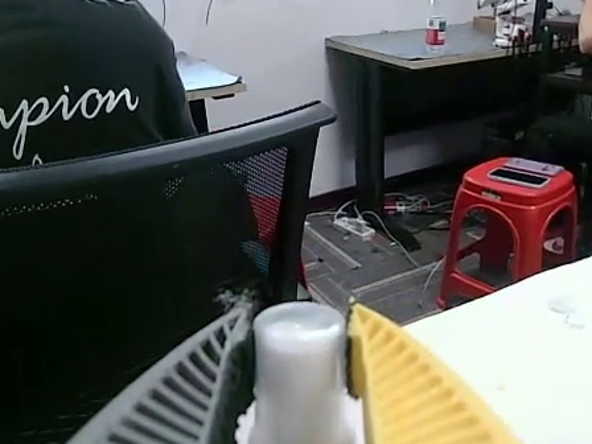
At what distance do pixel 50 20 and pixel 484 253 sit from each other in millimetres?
1503

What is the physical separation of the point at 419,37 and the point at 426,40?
4.20 inches

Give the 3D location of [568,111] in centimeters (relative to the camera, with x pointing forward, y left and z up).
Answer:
(201.0, -93.9, 38.0)

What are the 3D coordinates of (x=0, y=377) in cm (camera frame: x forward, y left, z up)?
(58.2, 27.8, -14.6)

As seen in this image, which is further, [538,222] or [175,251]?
[538,222]

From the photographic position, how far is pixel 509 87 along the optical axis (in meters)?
2.469

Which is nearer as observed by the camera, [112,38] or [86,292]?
[86,292]

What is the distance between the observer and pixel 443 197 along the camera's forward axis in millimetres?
2593

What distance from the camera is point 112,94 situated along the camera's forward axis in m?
0.781

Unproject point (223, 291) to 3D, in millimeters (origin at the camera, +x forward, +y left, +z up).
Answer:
(667, 80, -77)

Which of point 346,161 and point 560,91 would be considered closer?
point 560,91

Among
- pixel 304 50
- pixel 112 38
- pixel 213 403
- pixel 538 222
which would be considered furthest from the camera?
pixel 304 50

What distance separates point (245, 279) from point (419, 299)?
132.4 cm

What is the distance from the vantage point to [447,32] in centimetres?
243.9

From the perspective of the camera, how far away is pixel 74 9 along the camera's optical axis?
0.765 m

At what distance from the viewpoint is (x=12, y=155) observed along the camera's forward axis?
727mm

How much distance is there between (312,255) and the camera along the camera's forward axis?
2.247m

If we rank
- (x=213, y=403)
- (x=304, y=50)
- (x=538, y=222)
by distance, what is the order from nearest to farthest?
(x=213, y=403) < (x=538, y=222) < (x=304, y=50)

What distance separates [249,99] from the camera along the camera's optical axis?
7.457ft

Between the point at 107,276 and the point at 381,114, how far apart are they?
186.3 centimetres

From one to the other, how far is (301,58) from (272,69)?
5.00 inches

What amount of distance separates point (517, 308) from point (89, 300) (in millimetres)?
414

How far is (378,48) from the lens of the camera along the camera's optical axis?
2.196 metres
